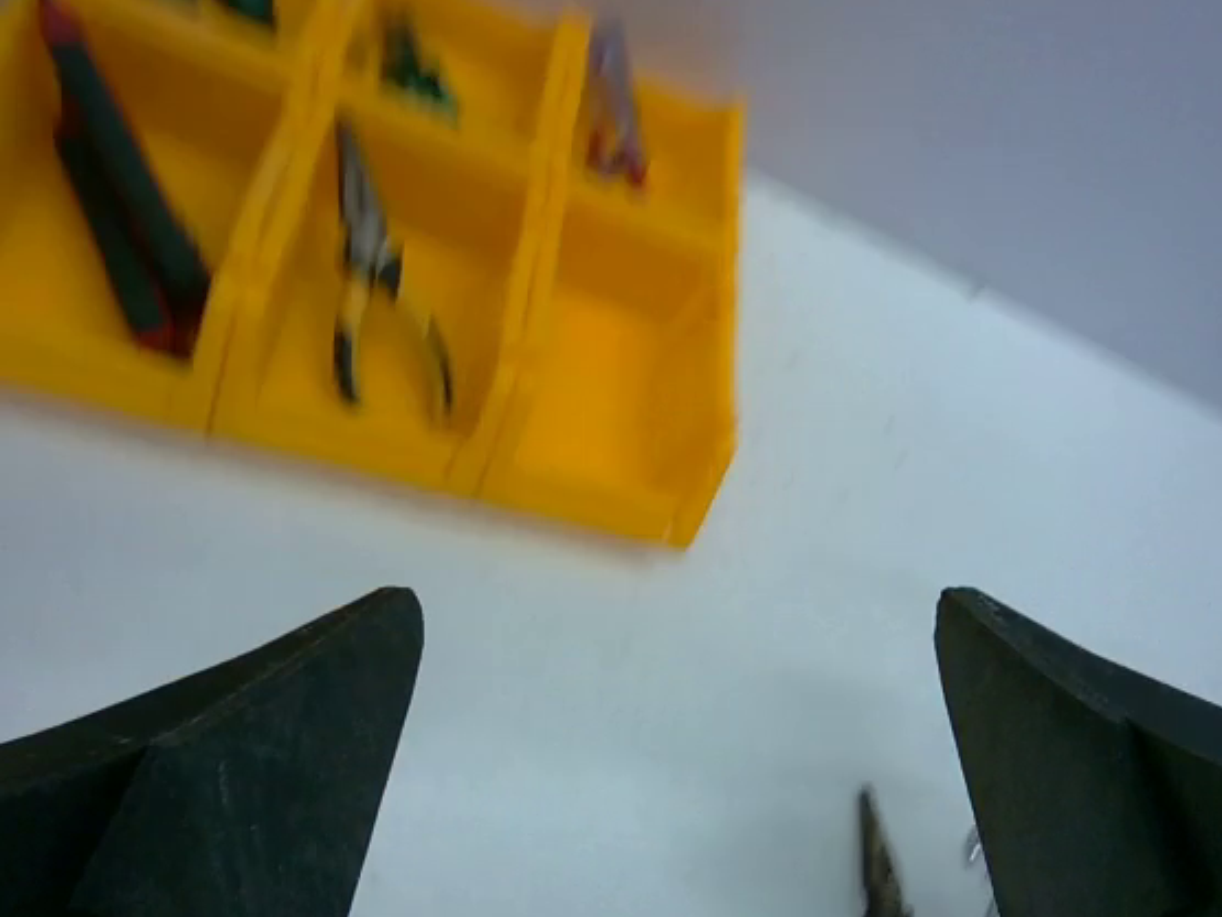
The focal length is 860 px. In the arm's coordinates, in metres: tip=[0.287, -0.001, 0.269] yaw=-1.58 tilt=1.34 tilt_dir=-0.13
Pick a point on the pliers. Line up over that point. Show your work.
Pliers: at (374, 262)
Spot straight below the gripper: (388, 782)
Gap right in the picture ≈ -0.050 m
Gap up in the picture ≈ 0.240 m
Picture right, in the arm's axes = (cos(yaw), sin(yaw)) = (cos(-1.58), sin(-1.58)) = (-0.009, -1.000)
Picture up, in the arm's axes = (-sin(yaw), cos(yaw)) = (1.000, -0.009)
Move = gap right × picture right + gap up × picture up = -0.050 × (-0.009, -1.000) + 0.240 × (1.000, -0.009) = (0.240, 0.048) m
Goal = tip + move = (0.287, -0.001) + (0.240, 0.048) = (0.527, 0.047) m
Length of the move = √(0.240² + 0.048²) = 0.245 m
Already lined up (within 0.02 m)? 0.245 ≥ 0.02, so no
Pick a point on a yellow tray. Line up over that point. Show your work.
Yellow tray: at (579, 291)
Spot straight below the gripper: (388, 782)
Gap right in the picture ≈ 0.069 m
Gap up in the picture ≈ 0.296 m
Picture right, in the arm's axes = (cos(yaw), sin(yaw)) = (cos(-1.58), sin(-1.58)) = (-0.009, -1.000)
Picture up, in the arm's axes = (-sin(yaw), cos(yaw)) = (1.000, -0.009)
Move = gap right × picture right + gap up × picture up = 0.069 × (-0.009, -1.000) + 0.296 × (1.000, -0.009) = (0.295, -0.072) m
Goal = tip + move = (0.287, -0.001) + (0.295, -0.072) = (0.582, -0.073) m
Length of the move = √(0.295² + (-0.072)²) = 0.304 m
Already lined up (within 0.02 m)? 0.304 ≥ 0.02, so no
